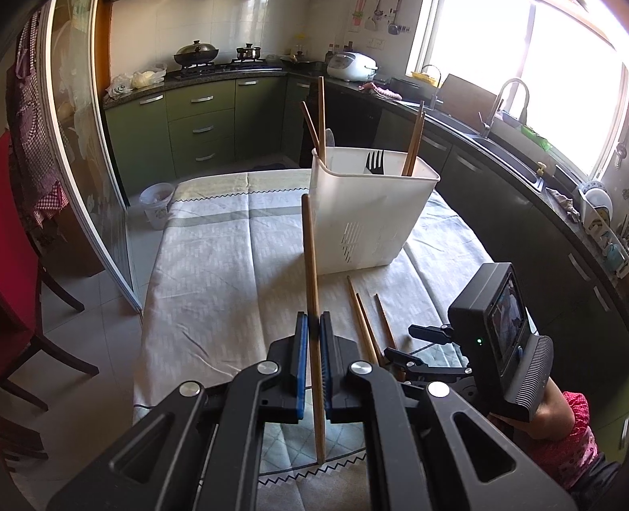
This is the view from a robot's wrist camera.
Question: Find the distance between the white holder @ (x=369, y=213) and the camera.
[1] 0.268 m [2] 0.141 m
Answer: 1

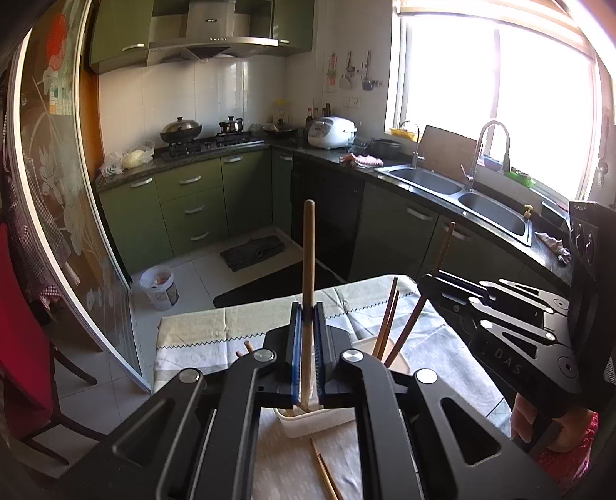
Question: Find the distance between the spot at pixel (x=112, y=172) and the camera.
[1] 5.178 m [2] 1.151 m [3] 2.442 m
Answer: 2

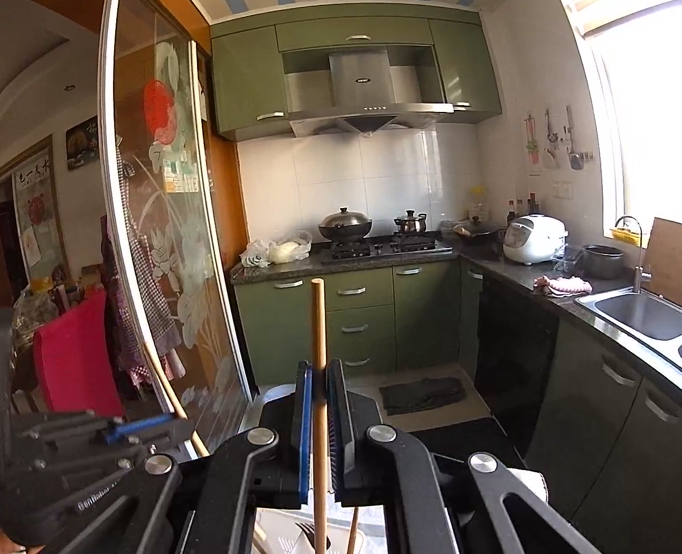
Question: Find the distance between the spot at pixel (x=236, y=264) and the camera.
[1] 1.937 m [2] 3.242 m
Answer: 1

